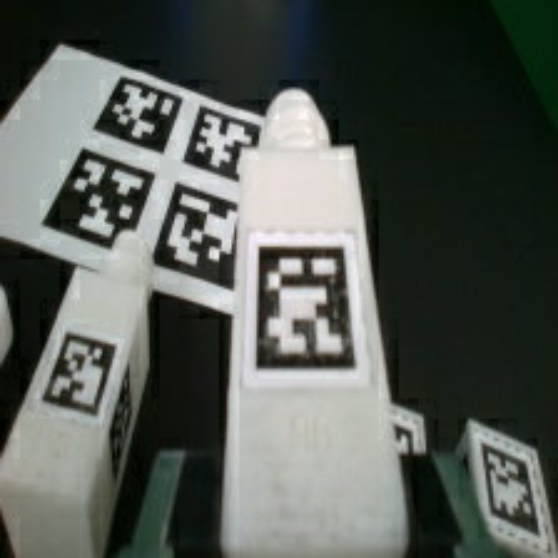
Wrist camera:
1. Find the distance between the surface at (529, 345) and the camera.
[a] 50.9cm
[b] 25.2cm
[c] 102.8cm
b
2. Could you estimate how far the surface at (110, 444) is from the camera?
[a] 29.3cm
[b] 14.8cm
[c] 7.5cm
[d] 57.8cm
b
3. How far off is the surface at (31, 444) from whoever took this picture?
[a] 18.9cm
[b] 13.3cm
b
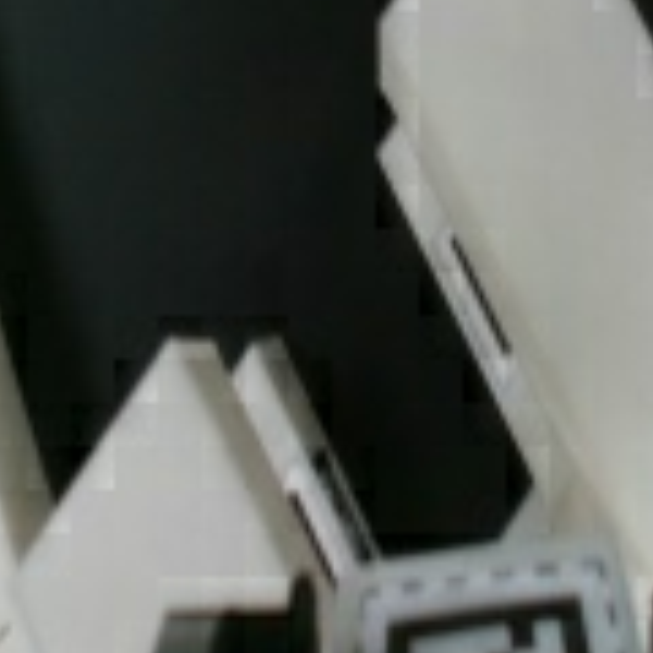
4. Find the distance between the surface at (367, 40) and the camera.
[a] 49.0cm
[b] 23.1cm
b
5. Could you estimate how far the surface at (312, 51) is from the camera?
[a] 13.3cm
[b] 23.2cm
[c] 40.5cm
b
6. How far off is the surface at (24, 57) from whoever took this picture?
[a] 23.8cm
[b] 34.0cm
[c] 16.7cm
a
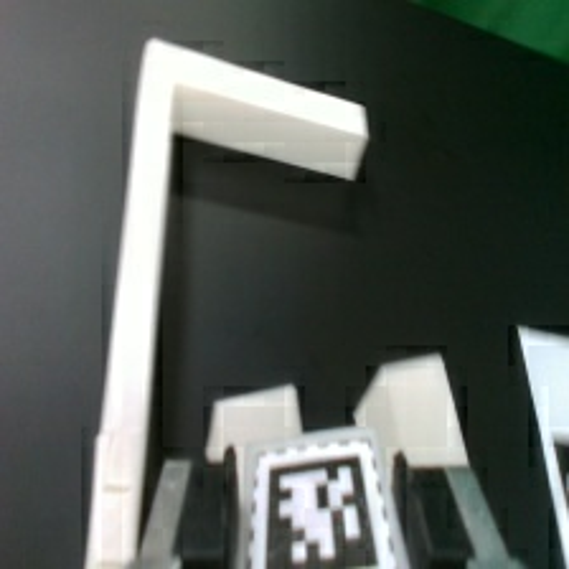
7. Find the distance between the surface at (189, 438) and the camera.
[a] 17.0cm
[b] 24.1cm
b
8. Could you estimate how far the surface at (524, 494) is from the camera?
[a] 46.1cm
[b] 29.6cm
b
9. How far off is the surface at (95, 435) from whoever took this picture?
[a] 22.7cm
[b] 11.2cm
a
